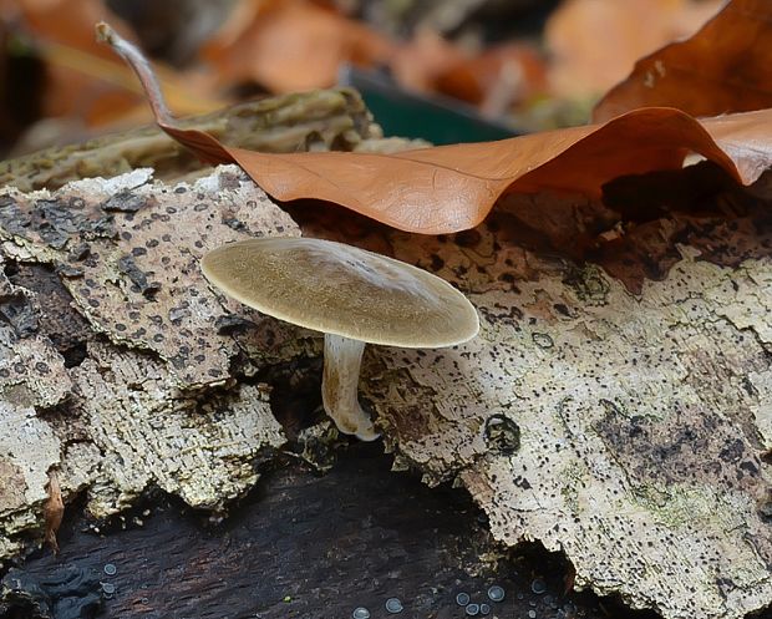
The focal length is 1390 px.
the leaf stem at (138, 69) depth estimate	6.6 in.
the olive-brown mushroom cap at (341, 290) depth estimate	5.4 in.
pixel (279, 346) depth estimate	5.8 in.
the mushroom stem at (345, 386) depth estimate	5.7 in.
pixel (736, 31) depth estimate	7.0 in.
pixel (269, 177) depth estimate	6.1 in.
